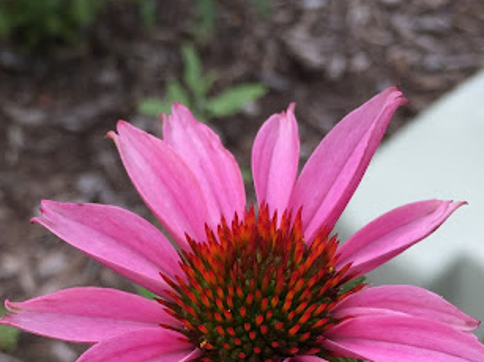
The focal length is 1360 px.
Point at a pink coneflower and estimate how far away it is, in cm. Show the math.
Position in the image: (248, 306)
Edges: (2, 320), (456, 206)
Size in the image = sqrt((456 - 2)^2 + (320 - 206)^2) = 468 px
Real size ≈ 8.4 cm
Distance from the camera = focal length * real size / size in the image = 1360 * 8.4 / 468 = 24.4 cm
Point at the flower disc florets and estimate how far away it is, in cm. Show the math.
Position in the image: (257, 291)
Edges: (177, 326), (335, 258)
Size in the image = sqrt((335 - 177)^2 + (326 - 258)^2) = 172 px
Real size ≈ 3.1 cm
Distance from the camera = focal length * real size / size in the image = 1360 * 3.1 / 172 = 24.5 cm
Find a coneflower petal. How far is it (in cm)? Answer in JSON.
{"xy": [418, 347], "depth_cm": 22.5}
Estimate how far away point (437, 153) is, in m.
0.46
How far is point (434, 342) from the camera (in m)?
0.22
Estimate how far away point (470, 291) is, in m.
0.43
